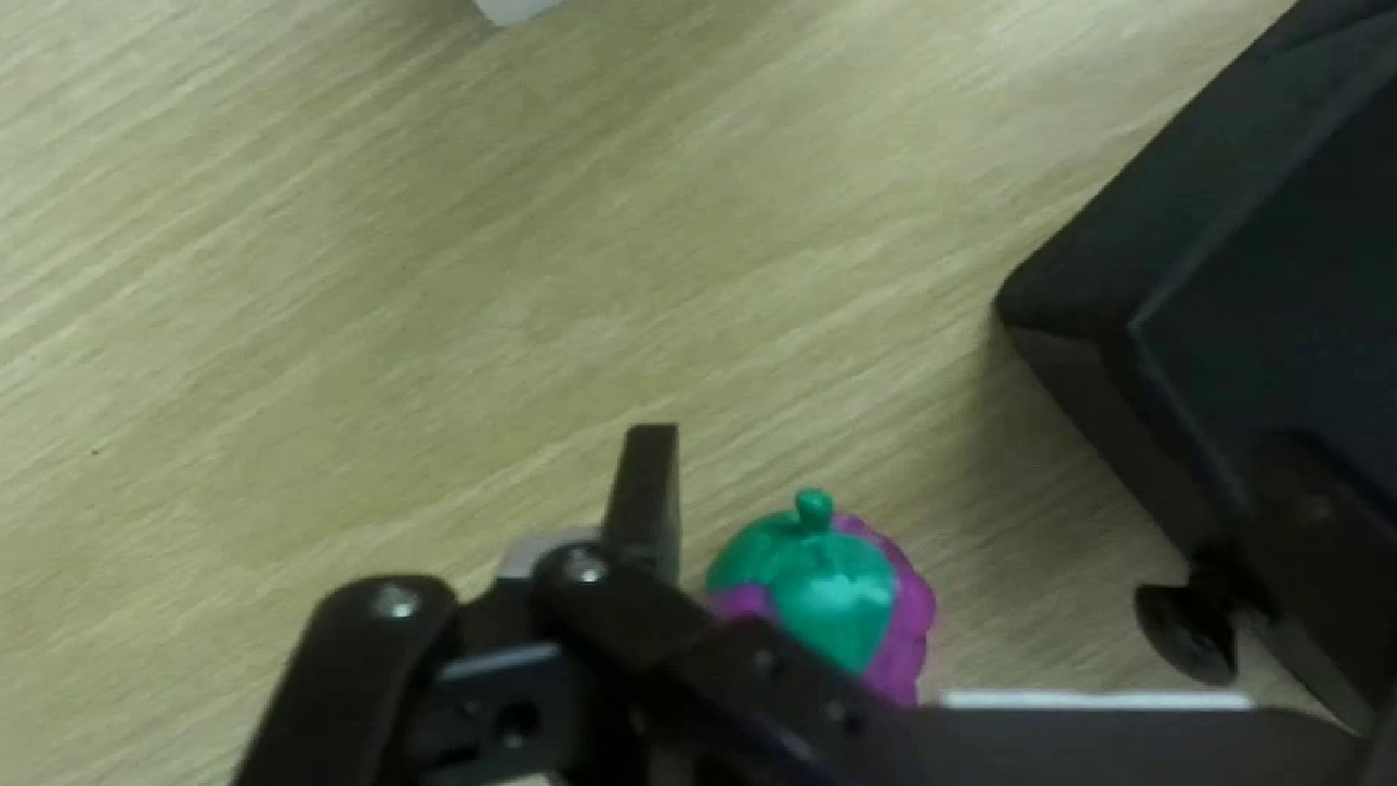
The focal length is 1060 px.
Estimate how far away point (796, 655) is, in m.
0.09
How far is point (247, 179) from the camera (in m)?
0.21
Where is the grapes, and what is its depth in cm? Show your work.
Pixel: (821, 580)
Opposite edges: (735, 535), (929, 630)
Apparent size = √((929 − 735)² + (630 − 535)²) = 216 px
True size ≈ 4.3 cm
Depth = focal length × true size ÷ apparent size = 1060 × 4.3 ÷ 216 = 21.1 cm
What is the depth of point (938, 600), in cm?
24.0
